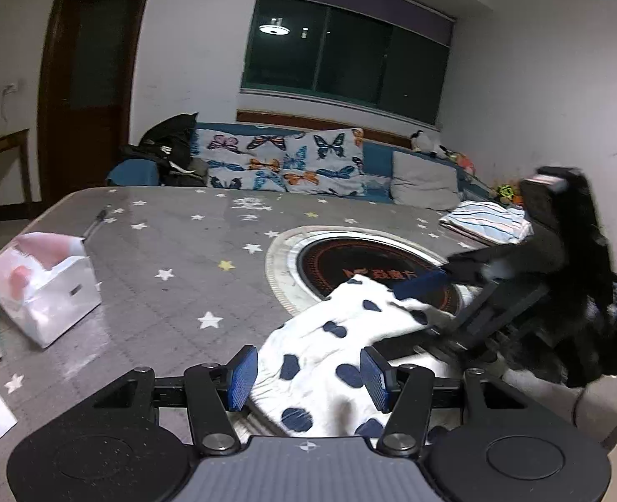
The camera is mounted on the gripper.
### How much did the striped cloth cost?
Can't tell from the photo.

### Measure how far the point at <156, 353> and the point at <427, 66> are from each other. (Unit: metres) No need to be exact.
Going straight from the point at <156, 353> to the point at <427, 66> covers 3.5 m.

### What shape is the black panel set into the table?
The black panel is round.

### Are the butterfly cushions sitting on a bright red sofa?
No, the sofa is blue.

